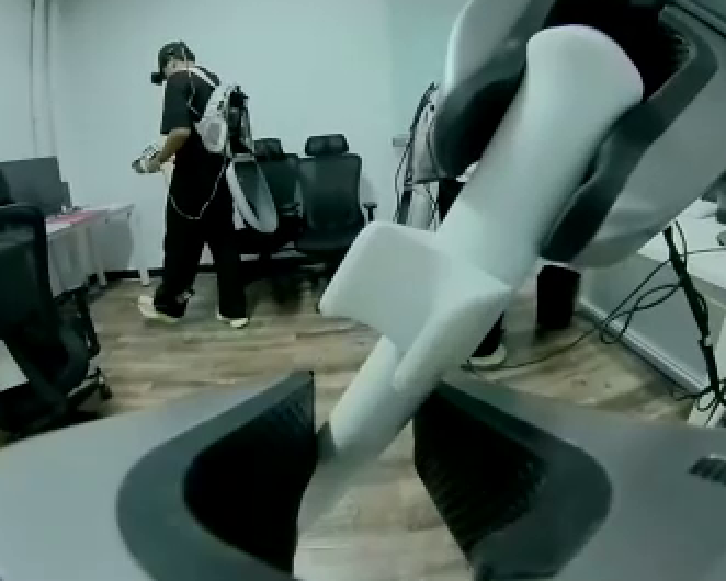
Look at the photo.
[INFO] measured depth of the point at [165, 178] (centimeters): 245.9
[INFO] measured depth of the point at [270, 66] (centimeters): 215.7
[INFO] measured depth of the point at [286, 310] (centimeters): 222.8
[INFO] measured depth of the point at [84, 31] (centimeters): 178.4
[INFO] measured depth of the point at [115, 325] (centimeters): 207.4
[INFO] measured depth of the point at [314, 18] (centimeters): 201.1
